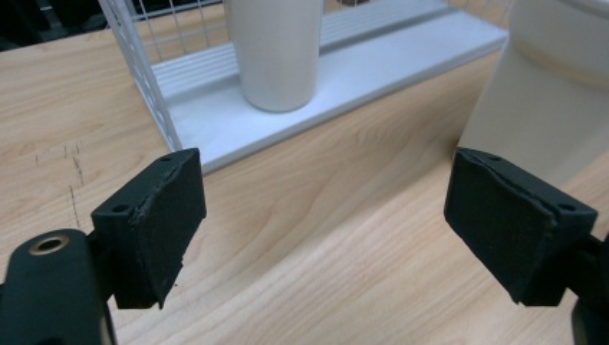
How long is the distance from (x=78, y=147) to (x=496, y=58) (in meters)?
0.442

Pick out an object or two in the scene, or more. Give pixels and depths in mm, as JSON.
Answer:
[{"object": "cup", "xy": [276, 49], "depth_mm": 219}]

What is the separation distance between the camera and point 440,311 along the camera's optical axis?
180 mm

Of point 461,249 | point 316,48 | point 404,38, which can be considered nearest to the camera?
point 461,249

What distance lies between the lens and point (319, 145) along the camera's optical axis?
0.263m

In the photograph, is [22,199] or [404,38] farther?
[404,38]

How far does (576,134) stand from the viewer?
163 millimetres

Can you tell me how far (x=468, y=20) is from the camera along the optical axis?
1.286ft

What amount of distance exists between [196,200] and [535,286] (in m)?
0.093

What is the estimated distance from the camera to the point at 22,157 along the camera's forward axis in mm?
248

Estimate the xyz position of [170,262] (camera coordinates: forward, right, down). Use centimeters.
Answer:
(8.0, -3.5, 2.3)

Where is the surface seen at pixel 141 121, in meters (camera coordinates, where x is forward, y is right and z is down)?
(0.279, -0.147, -0.046)

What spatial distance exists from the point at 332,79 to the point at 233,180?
14.0 cm

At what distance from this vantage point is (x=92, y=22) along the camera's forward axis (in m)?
1.737

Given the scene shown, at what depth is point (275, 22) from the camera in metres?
0.203

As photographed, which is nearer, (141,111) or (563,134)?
(563,134)

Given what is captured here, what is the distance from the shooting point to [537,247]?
0.069 meters

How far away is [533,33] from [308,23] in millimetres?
132
